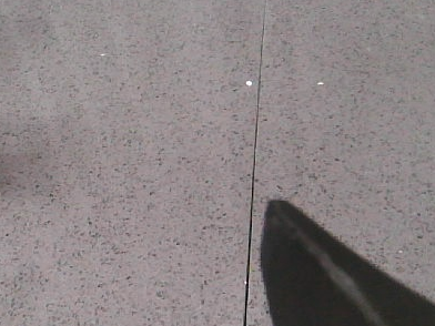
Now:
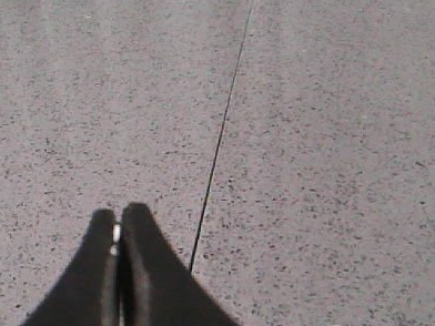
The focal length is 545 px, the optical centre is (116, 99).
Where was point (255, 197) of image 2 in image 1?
hidden
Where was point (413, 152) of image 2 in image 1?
out of view
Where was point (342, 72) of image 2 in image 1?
[361, 109]
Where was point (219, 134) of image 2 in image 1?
[250, 199]
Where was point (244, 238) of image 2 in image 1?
hidden
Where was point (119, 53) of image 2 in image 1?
[140, 102]
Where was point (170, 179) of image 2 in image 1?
[211, 258]
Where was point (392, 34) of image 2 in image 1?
[407, 53]
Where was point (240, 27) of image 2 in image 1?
[255, 55]
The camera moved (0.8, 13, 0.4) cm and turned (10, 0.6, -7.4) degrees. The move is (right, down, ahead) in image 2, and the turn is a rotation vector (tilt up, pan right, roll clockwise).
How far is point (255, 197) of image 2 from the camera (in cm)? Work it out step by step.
Same point in image 1: hidden, so can't triangulate
Depth ≈ 32.9 cm
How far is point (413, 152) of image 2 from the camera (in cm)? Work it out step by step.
Same point in image 1: out of view, so can't triangulate
Depth ≈ 34.9 cm
